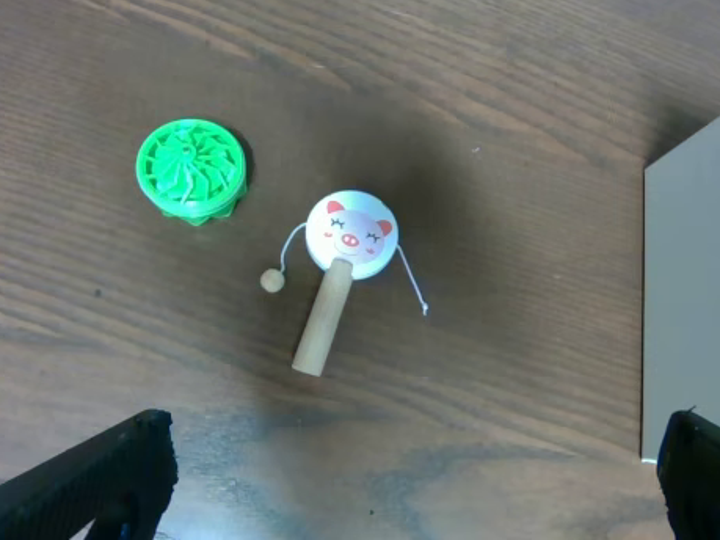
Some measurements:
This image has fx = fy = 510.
Looking at this frame, how far are the fingertips from the green round toy seen at x=192, y=157?
[A] 0.388 m [B] 0.206 m
=> [B] 0.206 m
If I wanted my jaws lined up with the pig-faced rattle drum seen at x=352, y=228, how far would I slide sideways?
[A] right 0.031 m [B] left 0.031 m
=> [B] left 0.031 m
Is the pig-faced rattle drum seen at x=352, y=228 still farther away than 0.07 m along the line the tool tip is pointing?
[A] No [B] Yes
=> [B] Yes
